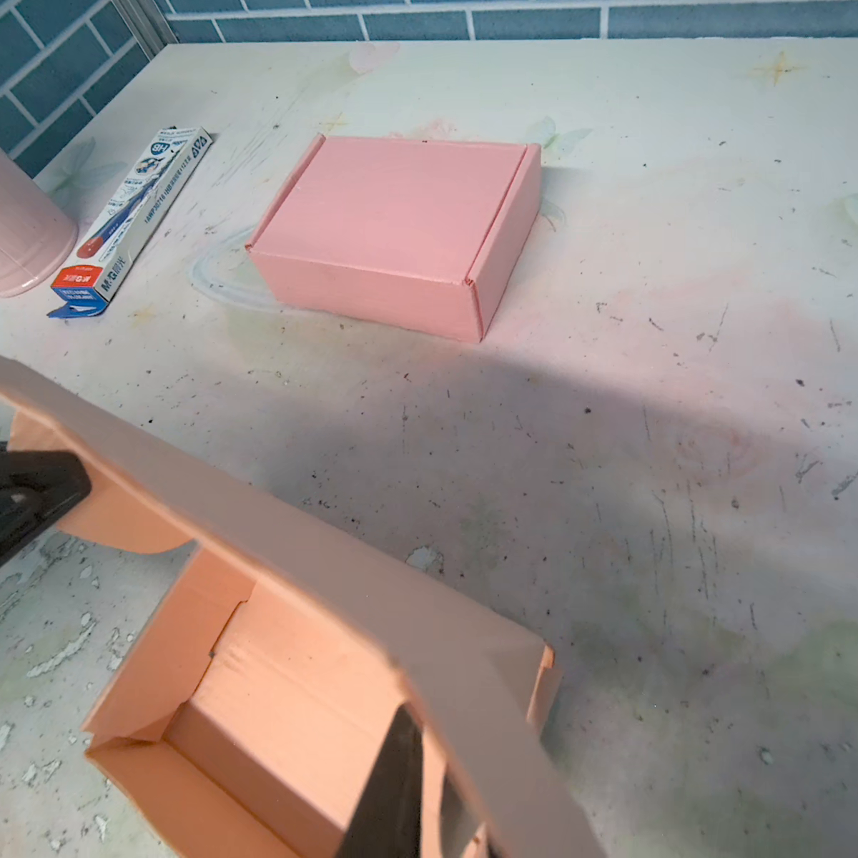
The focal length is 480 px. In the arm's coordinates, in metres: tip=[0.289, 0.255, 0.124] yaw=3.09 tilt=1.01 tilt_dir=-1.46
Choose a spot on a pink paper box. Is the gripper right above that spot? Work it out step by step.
Pink paper box: pixel (392, 230)
Spot straight below the gripper: (514, 737)
Gap right in the image ≈ -0.043 m
Gap up in the image ≈ 0.232 m
Image right, in the arm's axes = (cos(yaw), sin(yaw)) = (cos(3.09), sin(3.09)) = (-0.999, 0.052)
Image up, in the arm's axes = (-sin(yaw), cos(yaw)) = (-0.052, -0.999)
Move = gap right × image right + gap up × image up = -0.043 × (-0.999, 0.052) + 0.232 × (-0.052, -0.999) = (0.031, -0.234) m
New position = tip + move = (0.289, 0.255) + (0.031, -0.234) = (0.320, 0.021) m
Distance to move = √(0.031² + (-0.234)²) = 0.236 m
Lined up (within 0.02 m)? 0.236 ≥ 0.02, so no
